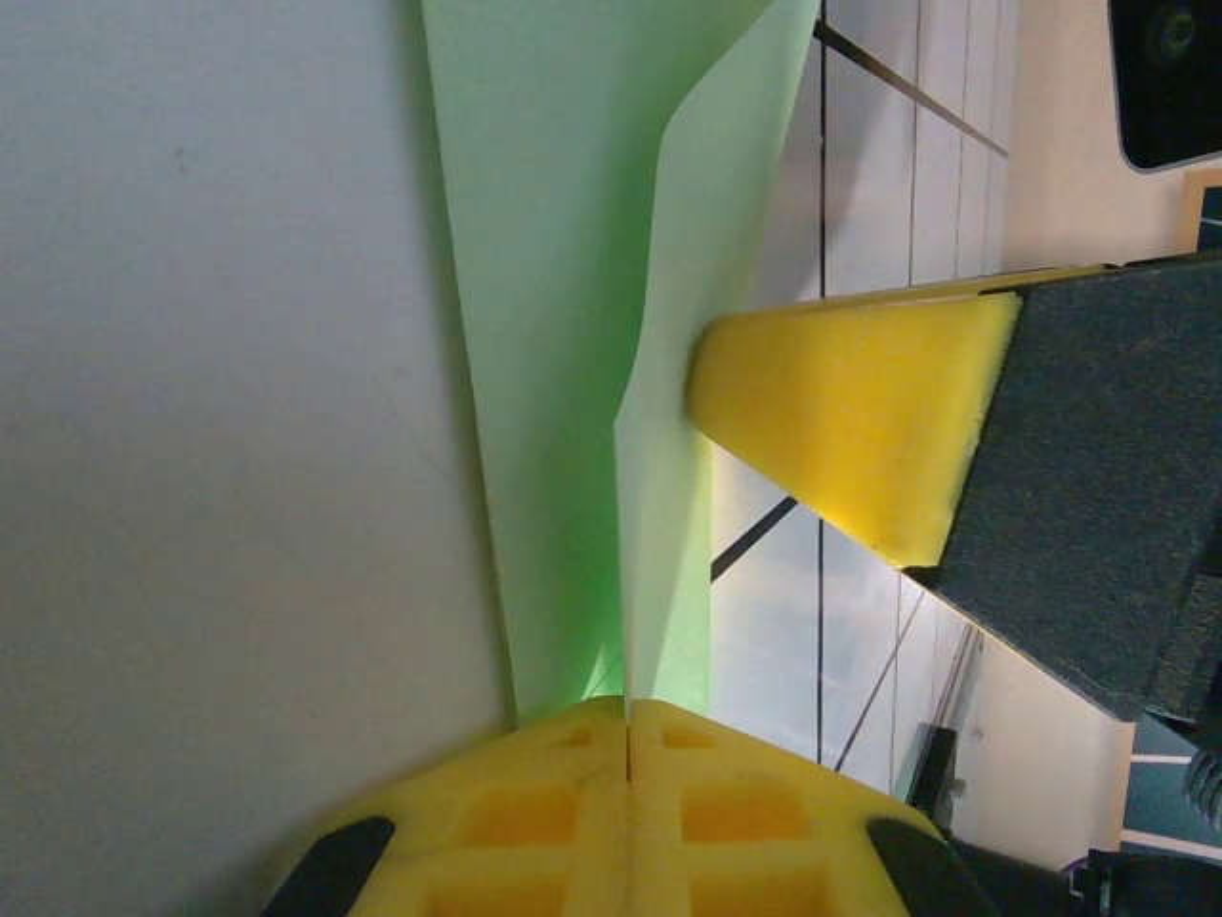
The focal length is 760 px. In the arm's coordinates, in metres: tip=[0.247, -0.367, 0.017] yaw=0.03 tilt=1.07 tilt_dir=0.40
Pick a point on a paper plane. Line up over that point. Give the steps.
Paper plane: pixel (573, 287)
Where the gripper would land: (554, 719)
Gap right in the picture ≈ 0.003 m
Gap up in the picture ≈ 0.055 m
Picture right, in the arm's axes = (cos(yaw), sin(yaw)) = (cos(0.03), sin(0.03)) = (1.000, 0.030)
Picture up, in the arm's axes = (-sin(yaw), cos(yaw)) = (-0.030, 1.000)
Move = gap right × picture right + gap up × picture up = 0.003 × (1.000, 0.030) + 0.055 × (-0.030, 1.000) = (0.001, 0.055) m
New position = tip + move = (0.247, -0.367) + (0.001, 0.055) = (0.248, -0.312) m
Length of the move = √(0.001² + 0.055²) = 0.055 m
Lined up to begin with (within 0.02 m)? 0.055 ≥ 0.02, so no
